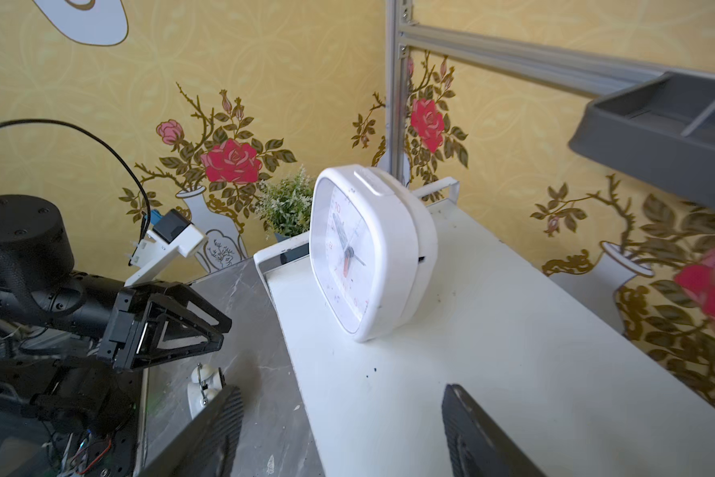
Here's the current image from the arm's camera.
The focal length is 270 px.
Measured at the fingertips, my distance to the white rounded-square alarm clock near (373, 251) is 0.062 metres.
